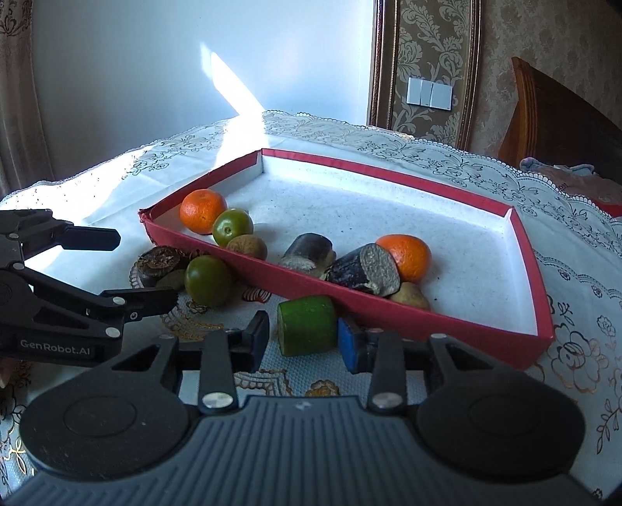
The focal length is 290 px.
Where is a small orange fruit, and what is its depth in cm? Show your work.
Pixel: (411, 253)
Opposite edges: (394, 234), (424, 276)
Apparent size = √((424 − 394)² + (276 − 234)²) = 52 px
True size ≈ 3.4 cm
Distance = focal length × true size / apparent size = 290 × 3.4 / 52 = 19.0 cm
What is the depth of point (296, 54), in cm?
75.5
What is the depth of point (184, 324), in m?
0.175
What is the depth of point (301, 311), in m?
0.151
